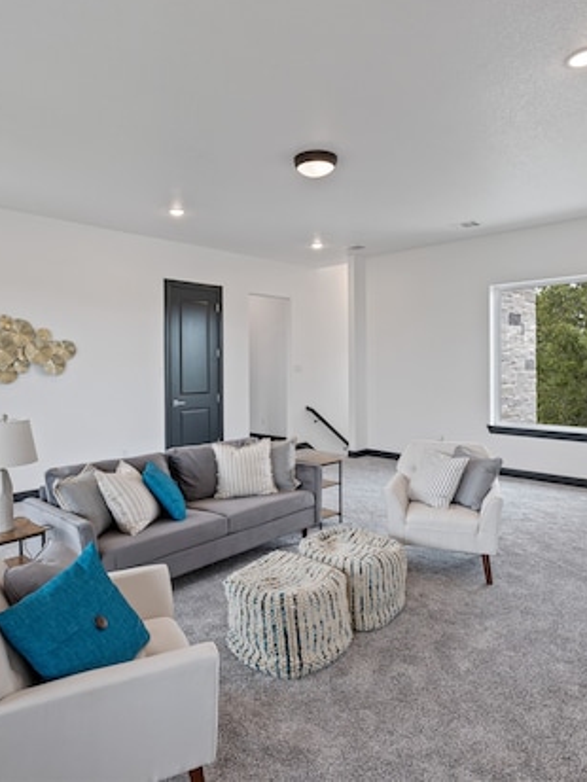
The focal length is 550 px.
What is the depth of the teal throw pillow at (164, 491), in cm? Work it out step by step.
Edges: (146, 462), (184, 519)
Physical size ≈ 41.4 cm
Apparent size = sqrt((184 - 146)^2 + (519 - 462)^2) = 69 px
Depth = focal length * physical size / apparent size = 550 * 41.4 / 69 = 330.0 cm
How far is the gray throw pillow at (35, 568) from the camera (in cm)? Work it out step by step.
Edges: (5, 596), (76, 550)
Physical size ≈ 27.5 cm
Apparent size = sqrt((76 - 5)^2 + (596 - 550)^2) = 85 px
Depth = focal length * physical size / apparent size = 550 * 27.5 / 85 = 177.9 cm
